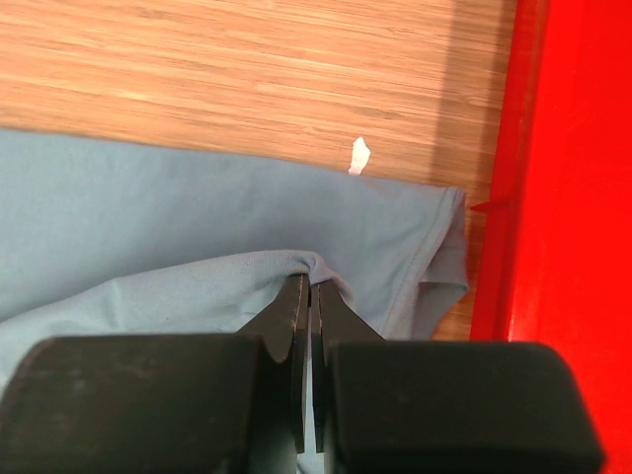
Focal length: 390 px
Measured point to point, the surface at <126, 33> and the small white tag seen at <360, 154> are 15.8 cm apart.
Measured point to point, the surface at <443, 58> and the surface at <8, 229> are 27.6 cm apart.
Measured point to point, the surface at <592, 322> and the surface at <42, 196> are 33.0 cm apart.
